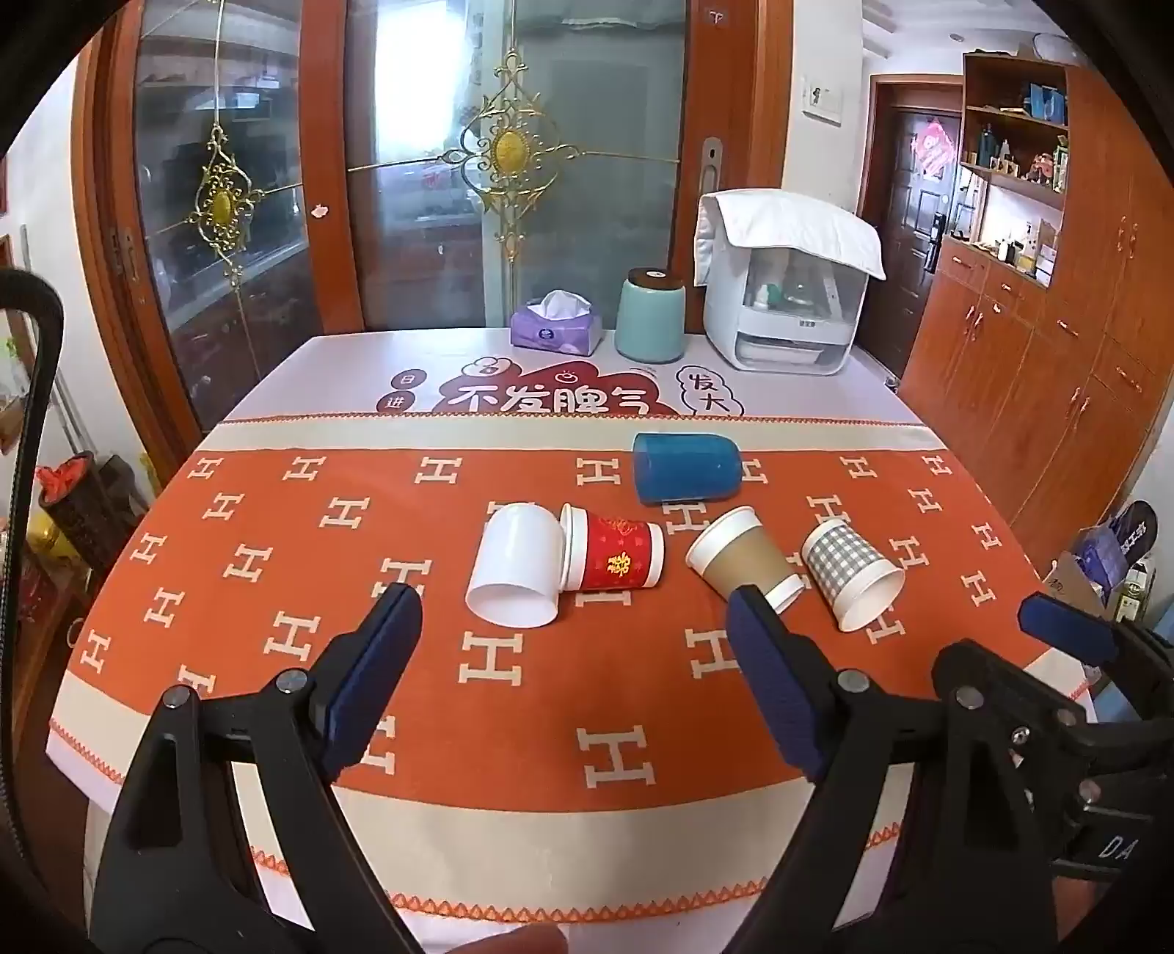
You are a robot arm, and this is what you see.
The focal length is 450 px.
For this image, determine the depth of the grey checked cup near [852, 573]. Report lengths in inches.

Around 12.2 inches.

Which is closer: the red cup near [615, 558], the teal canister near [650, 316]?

The red cup.

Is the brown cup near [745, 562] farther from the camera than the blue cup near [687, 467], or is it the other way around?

The blue cup.

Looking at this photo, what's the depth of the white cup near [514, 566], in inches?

Around 12.3 inches.

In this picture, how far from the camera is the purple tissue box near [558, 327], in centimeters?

Around 69.7 centimeters.

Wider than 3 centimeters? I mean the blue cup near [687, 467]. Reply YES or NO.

YES.

